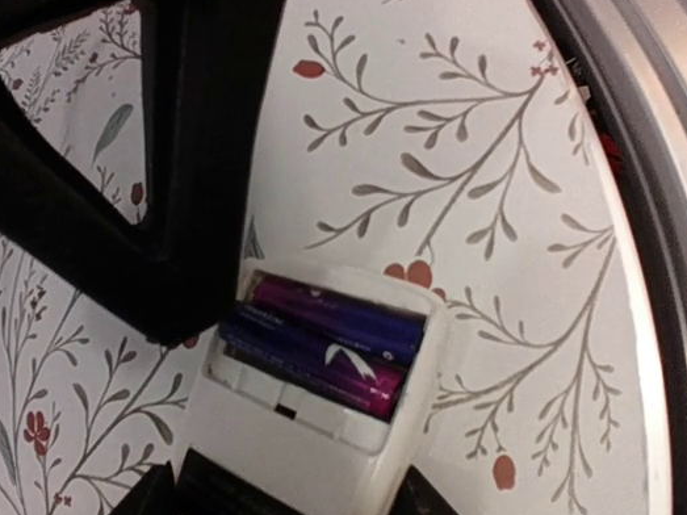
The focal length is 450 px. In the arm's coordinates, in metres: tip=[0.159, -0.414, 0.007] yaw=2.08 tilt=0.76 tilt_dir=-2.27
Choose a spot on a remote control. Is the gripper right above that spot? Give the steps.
Remote control: at (289, 470)
Where the gripper would land: (284, 487)
Offset right in the image ≈ 0.005 m
Offset up in the image ≈ 0.007 m
Image right, in the arm's axes = (cos(yaw), sin(yaw)) = (cos(2.08), sin(2.08)) = (-0.487, 0.873)
Image up, in the arm's axes = (-sin(yaw), cos(yaw)) = (-0.873, -0.487)
Move = offset right × image right + offset up × image up = 0.005 × (-0.487, 0.873) + 0.007 × (-0.873, -0.487) = (-0.009, 0.001) m
Target = tip + move = (0.159, -0.414) + (-0.009, 0.001) = (0.150, -0.413) m
Distance to move = √((-0.009)² + 0.001²) = 0.009 m
Lined up (within 0.02 m)? 0.009 < 0.02, so yes
